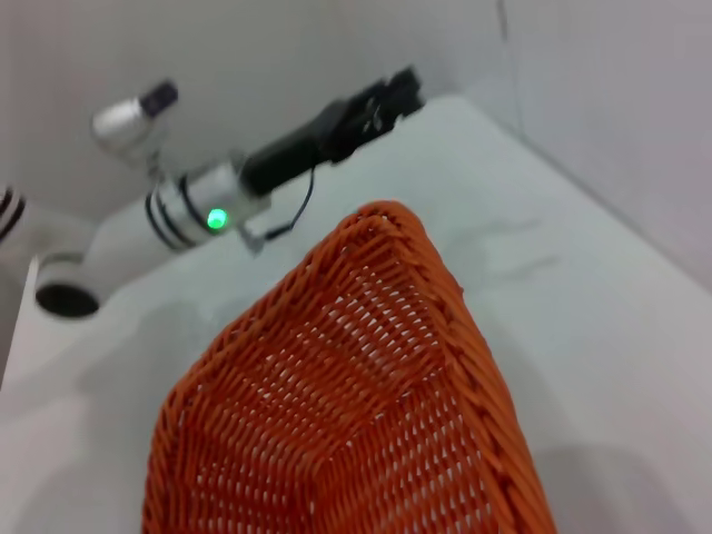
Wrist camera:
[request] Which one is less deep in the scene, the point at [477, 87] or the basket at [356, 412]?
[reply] the basket at [356, 412]
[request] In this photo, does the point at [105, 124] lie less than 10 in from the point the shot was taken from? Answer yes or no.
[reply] no
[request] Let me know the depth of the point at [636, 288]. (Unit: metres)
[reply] 0.523 m
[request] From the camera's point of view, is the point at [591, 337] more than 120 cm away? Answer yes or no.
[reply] no
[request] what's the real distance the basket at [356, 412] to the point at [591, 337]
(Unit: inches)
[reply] 7.1 in
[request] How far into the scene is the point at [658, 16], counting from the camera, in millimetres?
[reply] 433 mm
